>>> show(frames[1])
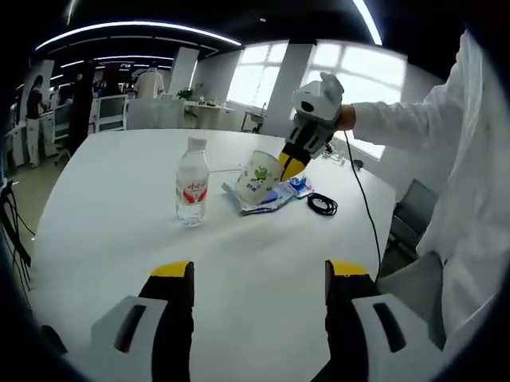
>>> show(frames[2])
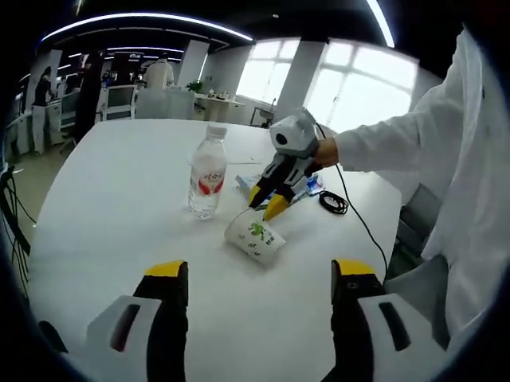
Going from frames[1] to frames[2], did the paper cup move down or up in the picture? Down.
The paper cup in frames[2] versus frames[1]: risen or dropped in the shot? Dropped.
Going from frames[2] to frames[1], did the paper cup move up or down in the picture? Up.
